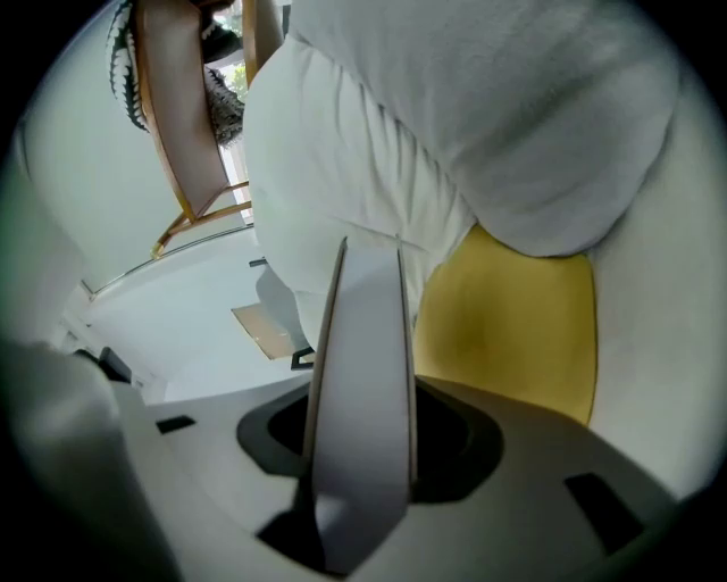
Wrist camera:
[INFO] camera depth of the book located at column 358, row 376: 7 cm.
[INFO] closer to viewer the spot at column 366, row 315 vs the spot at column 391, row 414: The spot at column 391, row 414.
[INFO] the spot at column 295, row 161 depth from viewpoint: 17 cm.
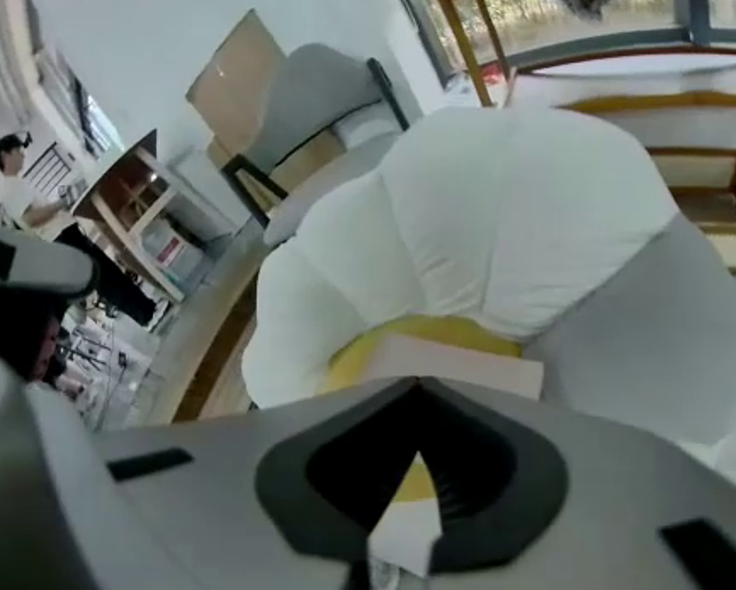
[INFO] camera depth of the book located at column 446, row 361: 37 cm.
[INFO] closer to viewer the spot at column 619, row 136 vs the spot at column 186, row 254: The spot at column 619, row 136.
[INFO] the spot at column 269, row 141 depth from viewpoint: 73 cm.
